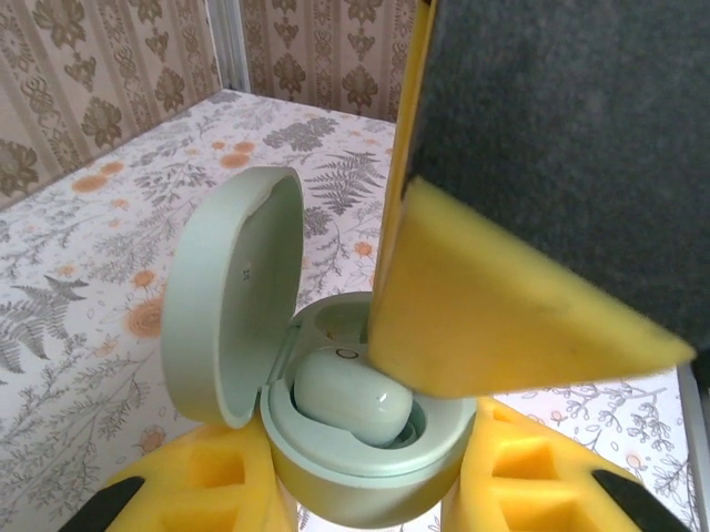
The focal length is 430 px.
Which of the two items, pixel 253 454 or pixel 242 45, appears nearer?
pixel 253 454

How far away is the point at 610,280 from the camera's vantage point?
4.2 cm

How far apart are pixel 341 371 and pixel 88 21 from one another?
2.273 ft

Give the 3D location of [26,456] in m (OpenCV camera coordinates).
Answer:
(-0.226, 0.129, 0.291)

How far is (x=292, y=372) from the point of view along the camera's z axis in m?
0.082

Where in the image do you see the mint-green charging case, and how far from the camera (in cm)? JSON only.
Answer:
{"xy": [366, 454], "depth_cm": 6.5}

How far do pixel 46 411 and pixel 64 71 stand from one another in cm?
45.7

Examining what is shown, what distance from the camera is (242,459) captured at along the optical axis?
0.067 meters

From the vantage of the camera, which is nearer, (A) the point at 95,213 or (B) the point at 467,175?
(B) the point at 467,175

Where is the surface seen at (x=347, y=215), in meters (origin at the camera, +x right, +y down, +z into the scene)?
(-0.013, -0.060, 0.506)

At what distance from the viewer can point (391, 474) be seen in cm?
6.4

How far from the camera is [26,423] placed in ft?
1.010

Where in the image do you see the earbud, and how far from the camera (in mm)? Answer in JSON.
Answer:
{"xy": [350, 405], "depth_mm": 70}

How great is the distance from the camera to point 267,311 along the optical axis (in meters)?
0.100

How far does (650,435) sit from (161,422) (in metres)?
0.358

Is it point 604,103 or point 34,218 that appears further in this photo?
point 34,218

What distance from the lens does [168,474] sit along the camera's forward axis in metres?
0.063

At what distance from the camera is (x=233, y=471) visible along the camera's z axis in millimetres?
69

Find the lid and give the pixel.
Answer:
(227, 299)

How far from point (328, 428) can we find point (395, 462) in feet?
0.040
